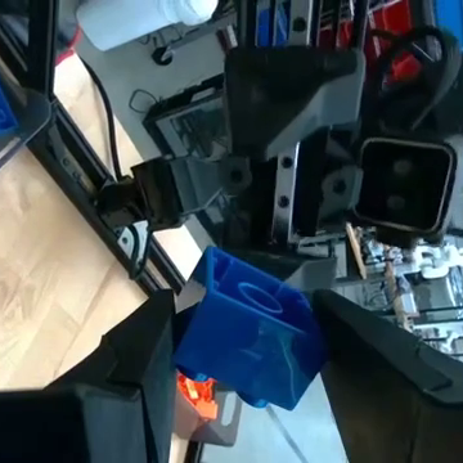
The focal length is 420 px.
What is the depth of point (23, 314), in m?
0.446
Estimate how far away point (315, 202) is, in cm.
21.9
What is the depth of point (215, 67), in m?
3.388
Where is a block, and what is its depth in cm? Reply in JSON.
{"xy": [246, 328], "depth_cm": 9.3}
